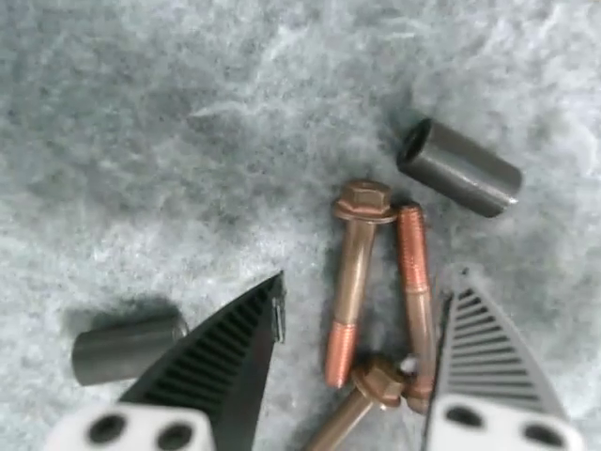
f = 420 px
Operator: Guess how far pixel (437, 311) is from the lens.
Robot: 6 inches or so.
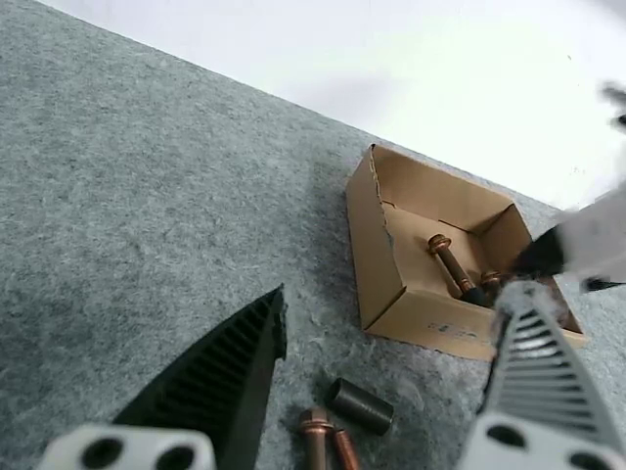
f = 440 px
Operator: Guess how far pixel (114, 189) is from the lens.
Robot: 11 inches or so.
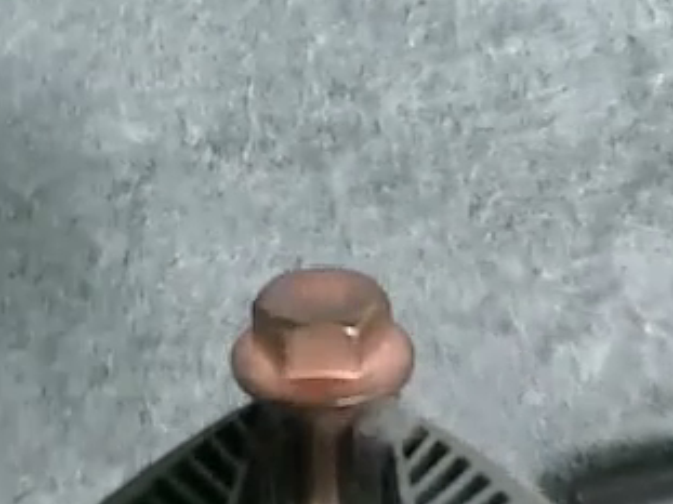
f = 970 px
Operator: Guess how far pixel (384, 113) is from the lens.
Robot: 10 inches or so.
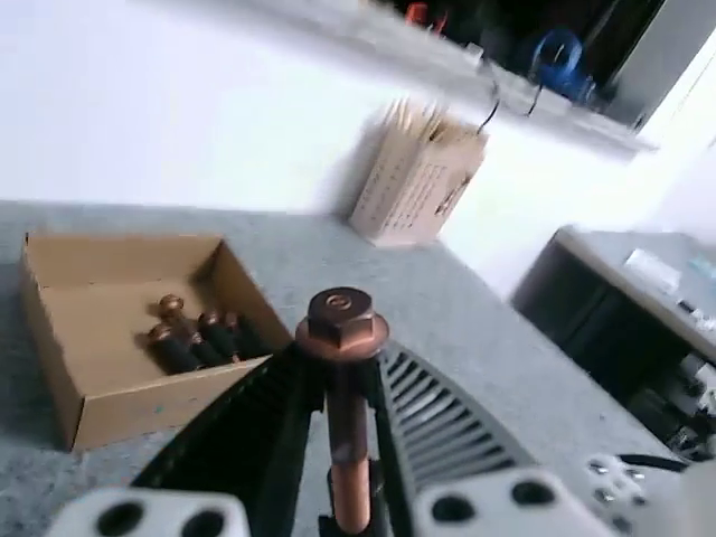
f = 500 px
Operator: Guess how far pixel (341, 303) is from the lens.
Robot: 5 inches or so.
